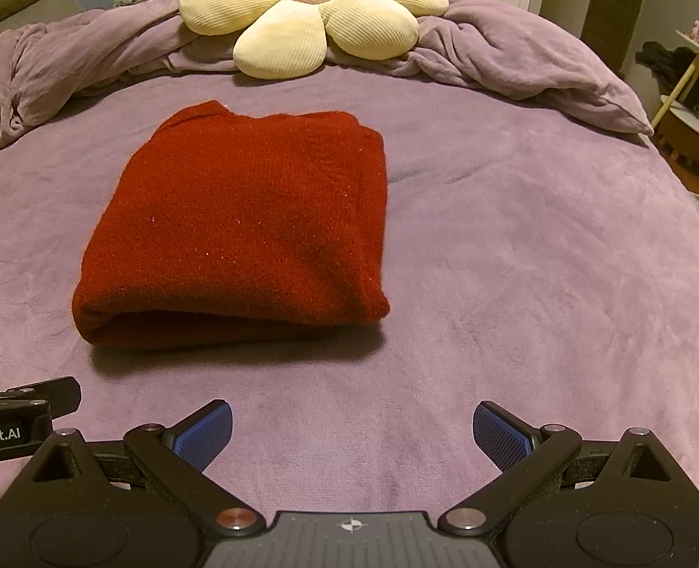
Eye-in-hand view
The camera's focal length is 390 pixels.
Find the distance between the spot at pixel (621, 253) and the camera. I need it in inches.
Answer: About 13.1 in.
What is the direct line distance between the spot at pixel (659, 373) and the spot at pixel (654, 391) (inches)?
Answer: About 0.8 in.
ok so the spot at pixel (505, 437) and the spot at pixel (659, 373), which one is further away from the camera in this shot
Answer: The spot at pixel (659, 373).
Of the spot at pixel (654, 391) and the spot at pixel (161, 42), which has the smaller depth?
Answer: The spot at pixel (654, 391).
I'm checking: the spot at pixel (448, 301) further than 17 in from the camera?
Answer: No.
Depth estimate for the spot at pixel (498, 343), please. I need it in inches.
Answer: About 10.7 in.
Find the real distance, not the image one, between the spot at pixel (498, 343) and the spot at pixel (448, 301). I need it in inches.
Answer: About 2.0 in.
